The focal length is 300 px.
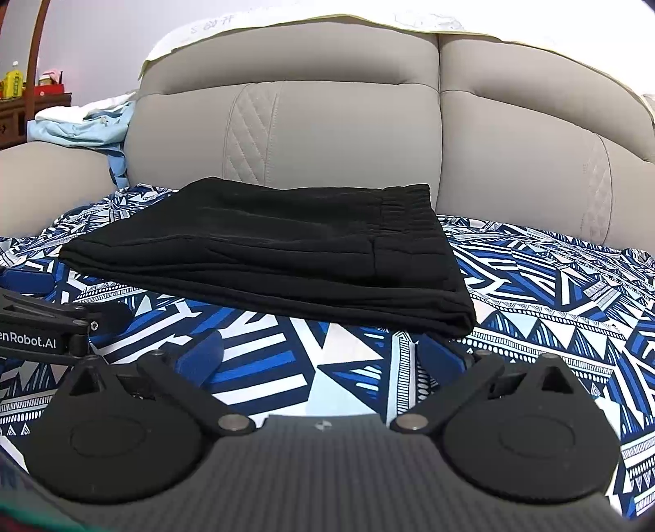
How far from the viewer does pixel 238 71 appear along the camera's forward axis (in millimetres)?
498

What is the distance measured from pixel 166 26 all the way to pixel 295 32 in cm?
65.0

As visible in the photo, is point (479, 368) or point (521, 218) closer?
point (479, 368)

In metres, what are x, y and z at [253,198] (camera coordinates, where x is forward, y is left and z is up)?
(0.313, 0.074, 0.065)

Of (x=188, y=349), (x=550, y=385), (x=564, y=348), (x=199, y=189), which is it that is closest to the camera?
(x=550, y=385)

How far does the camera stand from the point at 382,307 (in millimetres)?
161

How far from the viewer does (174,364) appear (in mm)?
87

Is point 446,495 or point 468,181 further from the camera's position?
point 468,181

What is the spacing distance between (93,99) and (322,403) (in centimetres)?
139.6

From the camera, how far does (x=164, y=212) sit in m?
0.28

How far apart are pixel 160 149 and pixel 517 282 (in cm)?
62.4

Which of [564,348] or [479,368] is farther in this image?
[564,348]

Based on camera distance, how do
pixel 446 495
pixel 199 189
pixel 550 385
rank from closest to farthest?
pixel 446 495 → pixel 550 385 → pixel 199 189

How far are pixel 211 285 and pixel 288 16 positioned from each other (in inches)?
22.54

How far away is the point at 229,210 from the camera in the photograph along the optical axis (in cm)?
29.2

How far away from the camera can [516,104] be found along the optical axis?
0.44 m

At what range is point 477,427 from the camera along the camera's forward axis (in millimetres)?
50

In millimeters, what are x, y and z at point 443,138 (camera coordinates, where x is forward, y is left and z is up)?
(465, -206, 208)

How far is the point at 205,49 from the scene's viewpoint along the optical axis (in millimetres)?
493

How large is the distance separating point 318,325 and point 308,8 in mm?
609

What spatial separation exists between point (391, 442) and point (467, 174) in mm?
497

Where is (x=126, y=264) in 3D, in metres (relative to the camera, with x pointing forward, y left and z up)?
(0.184, 0.140, -0.004)

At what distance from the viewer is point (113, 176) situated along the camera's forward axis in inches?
19.95
